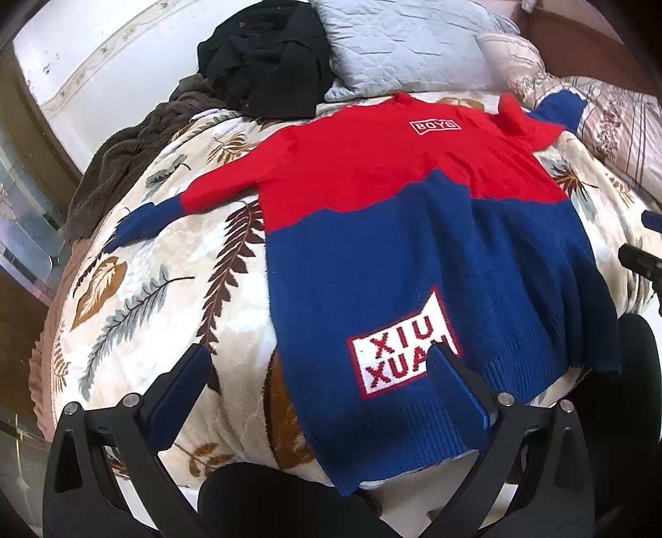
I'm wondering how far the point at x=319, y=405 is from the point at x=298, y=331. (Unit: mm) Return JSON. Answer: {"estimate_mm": 57}
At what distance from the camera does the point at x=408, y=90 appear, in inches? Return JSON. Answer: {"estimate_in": 17.8}
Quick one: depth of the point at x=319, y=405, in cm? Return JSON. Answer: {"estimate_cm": 15.6}
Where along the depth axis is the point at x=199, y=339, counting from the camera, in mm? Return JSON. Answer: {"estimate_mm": 208}
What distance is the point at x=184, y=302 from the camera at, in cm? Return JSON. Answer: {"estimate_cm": 23.6}
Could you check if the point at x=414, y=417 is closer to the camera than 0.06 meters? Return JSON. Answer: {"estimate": false}
